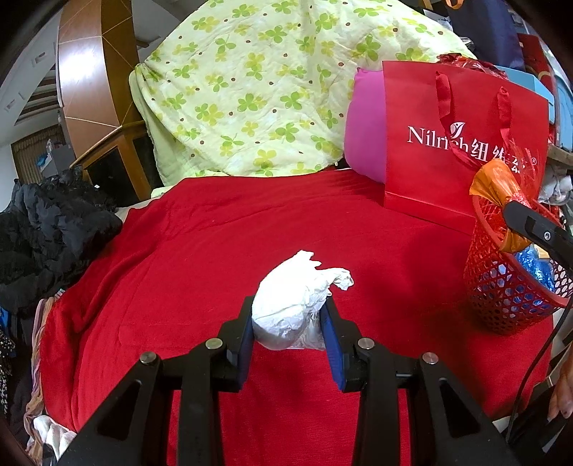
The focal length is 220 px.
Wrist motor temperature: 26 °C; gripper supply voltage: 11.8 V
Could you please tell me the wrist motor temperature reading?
26 °C
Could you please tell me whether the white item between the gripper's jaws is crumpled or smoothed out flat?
The white item is crumpled.
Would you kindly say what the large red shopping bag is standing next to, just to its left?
A magenta pillow-like object
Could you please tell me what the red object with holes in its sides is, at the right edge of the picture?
It is a red plastic basket.
distance from camera to point [190, 186] (centimeters)? Roughly is fine. Say it as you would aloud.
sixty-eight centimetres
